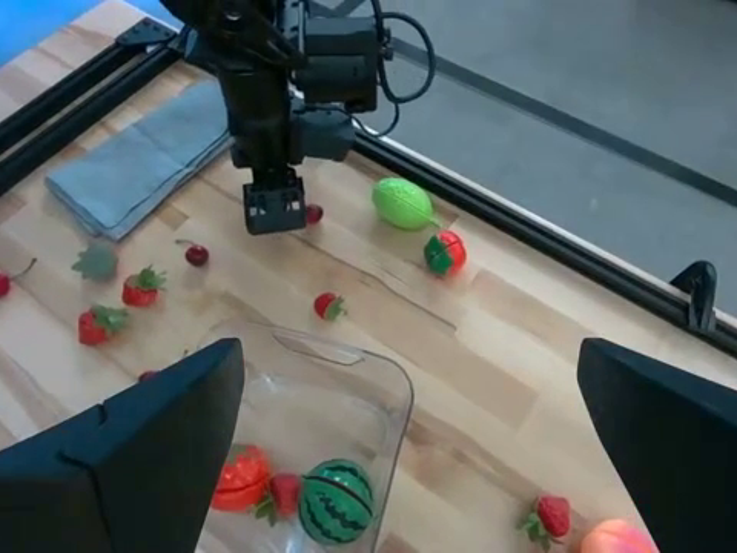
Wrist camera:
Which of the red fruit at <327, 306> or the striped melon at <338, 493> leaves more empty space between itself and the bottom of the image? the red fruit
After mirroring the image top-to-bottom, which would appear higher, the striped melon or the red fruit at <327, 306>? the striped melon
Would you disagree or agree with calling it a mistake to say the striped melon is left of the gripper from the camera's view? disagree
